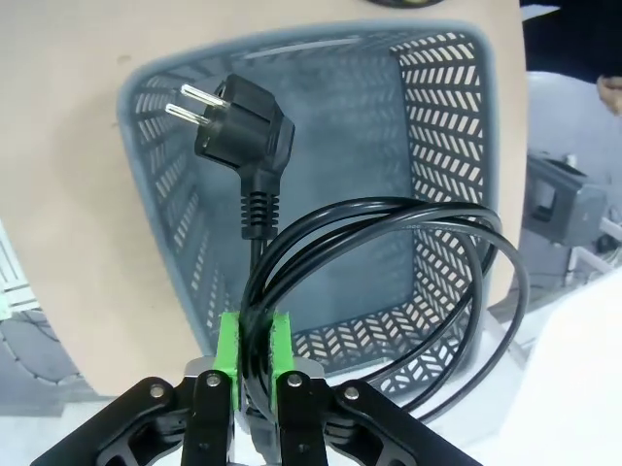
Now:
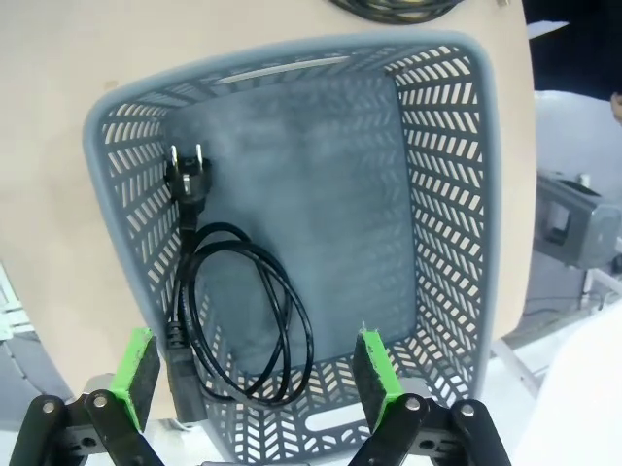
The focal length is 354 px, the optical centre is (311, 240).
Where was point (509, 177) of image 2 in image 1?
[502, 153]
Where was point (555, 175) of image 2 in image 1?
[542, 154]
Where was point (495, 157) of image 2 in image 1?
[494, 133]
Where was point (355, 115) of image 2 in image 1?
[361, 91]
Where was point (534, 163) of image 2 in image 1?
[524, 141]
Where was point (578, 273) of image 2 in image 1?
[563, 250]
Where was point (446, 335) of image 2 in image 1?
[443, 299]
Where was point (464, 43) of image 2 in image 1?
[470, 31]
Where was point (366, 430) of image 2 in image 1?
hidden
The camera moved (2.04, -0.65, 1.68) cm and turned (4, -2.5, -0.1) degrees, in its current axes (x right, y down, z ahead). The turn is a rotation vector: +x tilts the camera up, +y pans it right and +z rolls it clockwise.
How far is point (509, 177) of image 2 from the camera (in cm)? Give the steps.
Match in image 1: (502, 153)
Lens distortion: too large to triangulate
Estimated depth ≈ 33.4 cm
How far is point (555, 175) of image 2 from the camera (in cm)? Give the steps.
Match in image 1: (542, 154)
Lens distortion: too large to triangulate
Estimated depth ≈ 130.0 cm
